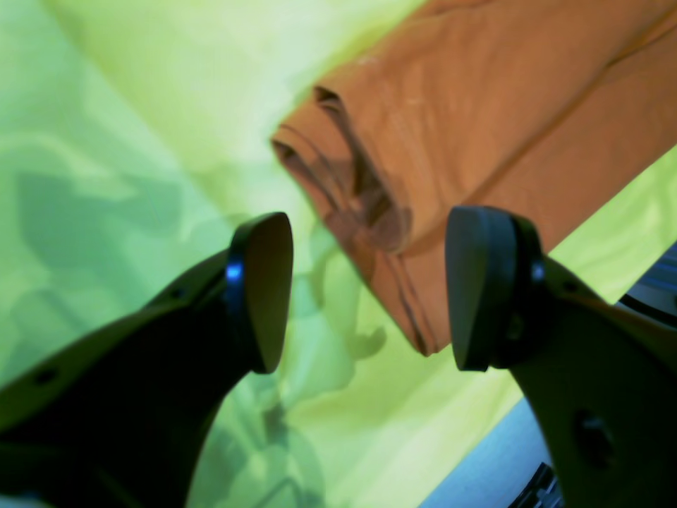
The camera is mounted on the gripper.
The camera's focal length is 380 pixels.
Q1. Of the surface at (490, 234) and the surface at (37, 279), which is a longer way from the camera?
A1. The surface at (37, 279).

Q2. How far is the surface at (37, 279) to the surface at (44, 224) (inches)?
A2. 0.7 inches.

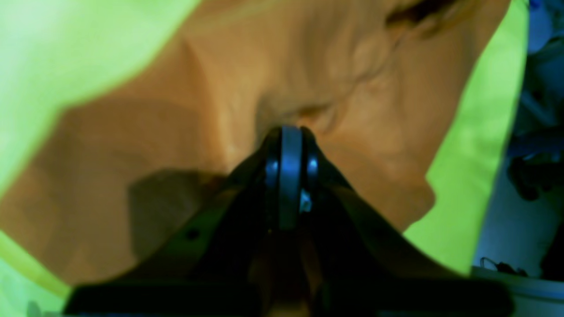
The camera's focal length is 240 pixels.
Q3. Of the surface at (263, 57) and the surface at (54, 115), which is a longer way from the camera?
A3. The surface at (263, 57).

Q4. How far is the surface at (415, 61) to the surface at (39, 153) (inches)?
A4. 8.9 inches.

